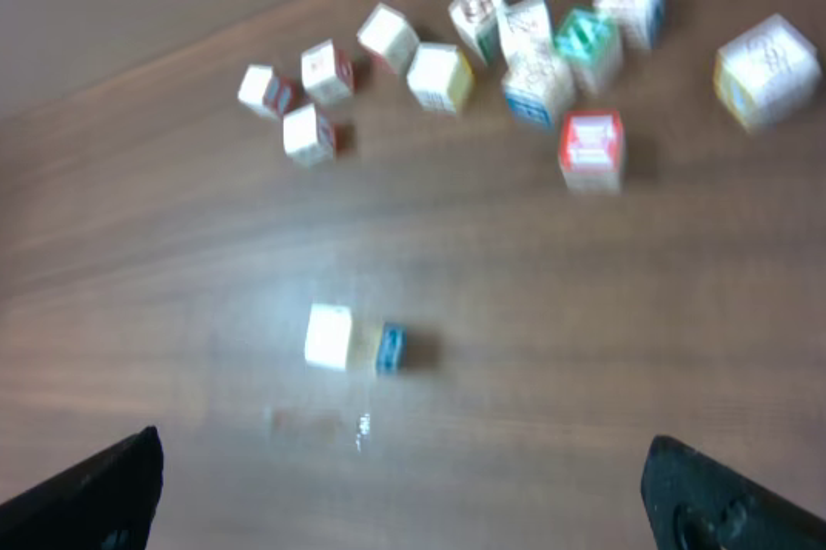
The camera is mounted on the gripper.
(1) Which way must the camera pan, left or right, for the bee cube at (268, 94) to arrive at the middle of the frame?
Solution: left
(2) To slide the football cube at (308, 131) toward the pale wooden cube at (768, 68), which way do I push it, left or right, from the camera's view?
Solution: right
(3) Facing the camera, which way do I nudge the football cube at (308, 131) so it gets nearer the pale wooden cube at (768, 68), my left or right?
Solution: left
